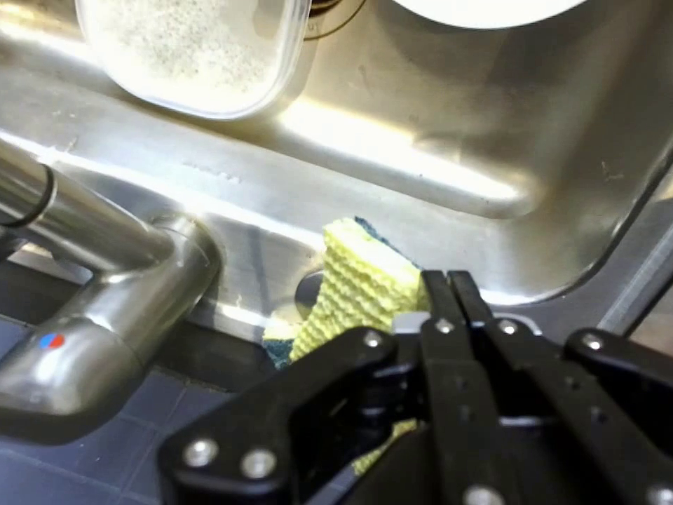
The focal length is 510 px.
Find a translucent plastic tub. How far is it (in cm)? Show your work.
Location: (194, 57)
Opposite edges: (99, 59), (297, 59)
Apparent size = 297 - 99 = 198 px
Actual size ≈ 14.0 cm
Distance from the camera = focal length × actual size / apparent size = 510 × 14.0 / 198 = 36.1 cm
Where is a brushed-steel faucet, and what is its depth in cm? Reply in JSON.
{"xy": [109, 337], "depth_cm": 23.8}
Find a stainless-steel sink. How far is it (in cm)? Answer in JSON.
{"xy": [481, 125], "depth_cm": 38.0}
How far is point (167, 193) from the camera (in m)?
0.314
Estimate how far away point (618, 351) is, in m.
0.116
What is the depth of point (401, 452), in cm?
8.8
